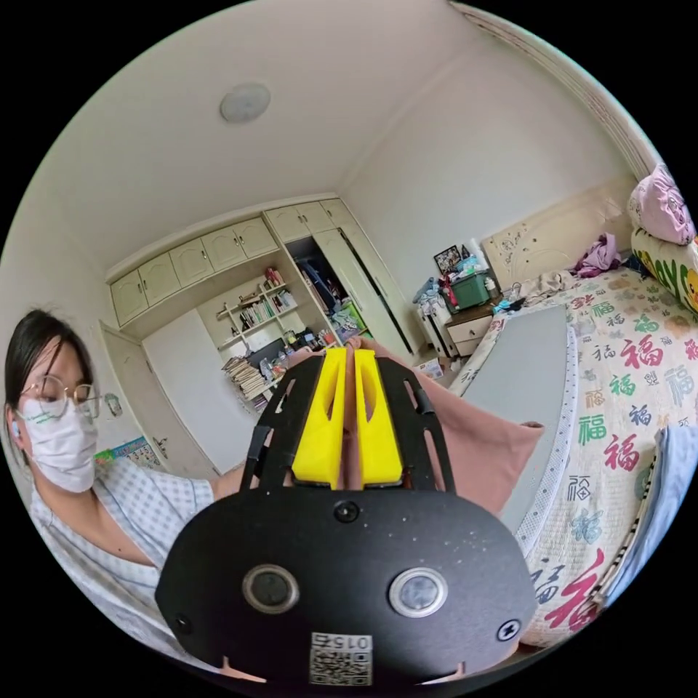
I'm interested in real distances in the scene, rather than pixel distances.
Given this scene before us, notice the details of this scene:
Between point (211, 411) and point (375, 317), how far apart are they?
107.61 inches

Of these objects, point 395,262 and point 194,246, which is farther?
point 395,262

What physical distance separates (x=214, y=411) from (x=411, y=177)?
419.0cm

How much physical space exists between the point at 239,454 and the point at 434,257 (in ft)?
12.742

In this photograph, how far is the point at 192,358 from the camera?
7.967ft

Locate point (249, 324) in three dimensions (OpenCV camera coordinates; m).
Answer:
(-1.466, -0.453, 2.729)

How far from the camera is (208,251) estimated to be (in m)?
2.124

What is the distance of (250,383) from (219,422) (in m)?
0.926

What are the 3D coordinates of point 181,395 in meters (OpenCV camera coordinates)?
(-2.381, 0.548, 2.275)

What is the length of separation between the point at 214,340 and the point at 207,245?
1336mm

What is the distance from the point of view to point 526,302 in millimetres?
1377

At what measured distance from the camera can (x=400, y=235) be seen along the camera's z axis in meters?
2.758

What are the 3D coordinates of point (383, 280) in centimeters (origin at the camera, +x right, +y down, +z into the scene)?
(49.7, -121.8, 317.0)

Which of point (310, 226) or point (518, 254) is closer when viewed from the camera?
point (518, 254)

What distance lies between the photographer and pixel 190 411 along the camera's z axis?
230.2 cm

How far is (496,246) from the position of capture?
1.797 metres

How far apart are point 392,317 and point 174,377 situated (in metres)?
3.375

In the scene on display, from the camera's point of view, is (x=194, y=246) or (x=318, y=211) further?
(x=318, y=211)

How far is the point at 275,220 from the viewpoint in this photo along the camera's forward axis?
99.25 inches

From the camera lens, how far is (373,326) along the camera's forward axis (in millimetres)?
3007

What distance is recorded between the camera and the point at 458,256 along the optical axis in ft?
7.329
